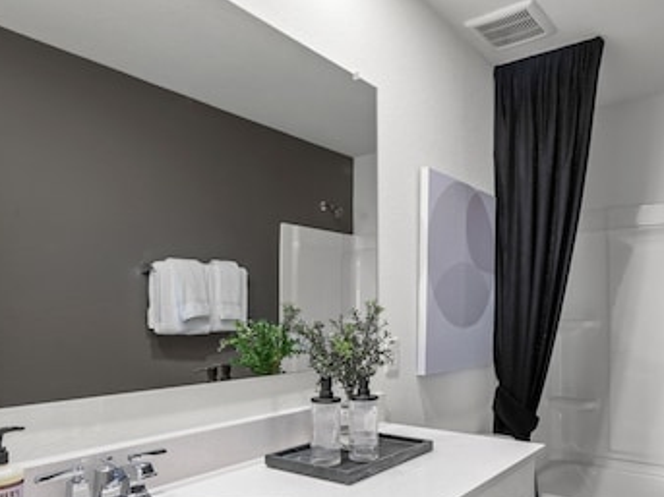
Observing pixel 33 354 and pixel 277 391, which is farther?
pixel 277 391

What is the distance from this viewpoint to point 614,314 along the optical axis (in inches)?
113

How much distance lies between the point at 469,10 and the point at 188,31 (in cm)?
123

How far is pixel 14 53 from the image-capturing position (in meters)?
1.11

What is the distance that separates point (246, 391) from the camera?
1412 millimetres

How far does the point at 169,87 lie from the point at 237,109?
7.1 inches

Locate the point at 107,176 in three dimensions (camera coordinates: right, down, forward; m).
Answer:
(-0.43, -0.13, 1.19)

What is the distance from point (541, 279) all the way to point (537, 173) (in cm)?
46

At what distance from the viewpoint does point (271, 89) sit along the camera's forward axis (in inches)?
60.7

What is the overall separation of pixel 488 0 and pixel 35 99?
1.62 m

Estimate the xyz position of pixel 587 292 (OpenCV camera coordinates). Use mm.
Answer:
(1455, 252, 2975)

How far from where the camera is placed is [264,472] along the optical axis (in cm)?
127

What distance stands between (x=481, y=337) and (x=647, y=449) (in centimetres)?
131

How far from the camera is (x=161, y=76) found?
4.32ft

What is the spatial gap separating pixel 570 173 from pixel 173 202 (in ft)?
5.23

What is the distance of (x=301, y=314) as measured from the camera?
1.54m

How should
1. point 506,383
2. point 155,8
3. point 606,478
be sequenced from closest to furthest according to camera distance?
point 155,8 < point 506,383 < point 606,478

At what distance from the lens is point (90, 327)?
1.13m

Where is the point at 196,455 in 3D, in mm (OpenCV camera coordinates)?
(-294, 461, 1233)

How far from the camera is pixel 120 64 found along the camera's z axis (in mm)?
1255

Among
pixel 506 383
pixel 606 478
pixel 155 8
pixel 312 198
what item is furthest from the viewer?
pixel 606 478

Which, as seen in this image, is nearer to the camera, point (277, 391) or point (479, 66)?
point (277, 391)

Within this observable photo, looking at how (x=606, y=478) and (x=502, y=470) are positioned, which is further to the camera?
(x=606, y=478)
